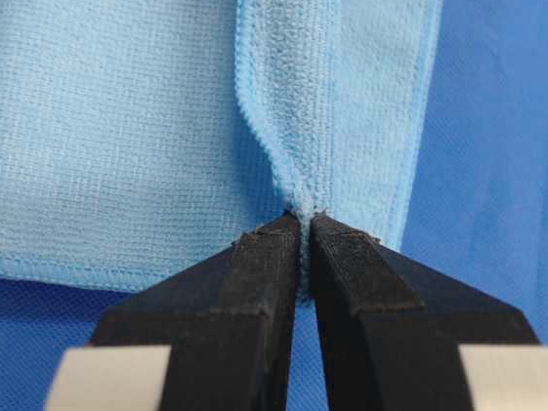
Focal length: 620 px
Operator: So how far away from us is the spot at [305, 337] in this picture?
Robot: It's 7.4 in away.
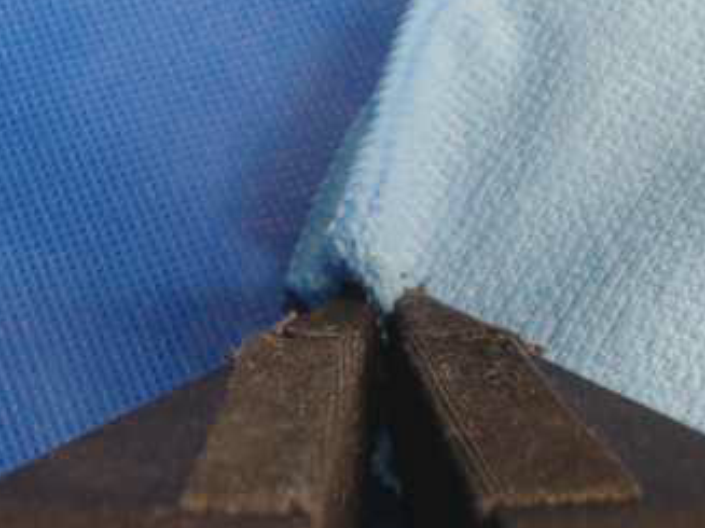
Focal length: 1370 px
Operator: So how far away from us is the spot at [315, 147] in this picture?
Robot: It's 6.7 in away.
